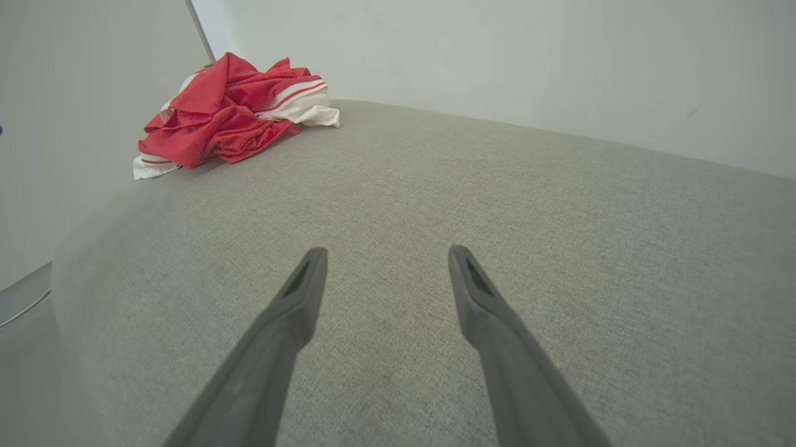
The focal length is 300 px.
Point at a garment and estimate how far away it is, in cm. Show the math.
Position in the image: (230, 115)
Endpoints: (208, 66), (242, 160)
Span in the image = sqrt((242 - 208)^2 + (160 - 66)^2) = 100 px
Physical span: about 12.8 cm
Depth = focal length * physical span / span in the image = 300 * 12.8 / 100 = 38.4 cm
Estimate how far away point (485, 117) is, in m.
0.578
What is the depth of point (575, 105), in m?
0.474
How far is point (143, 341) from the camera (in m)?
0.216
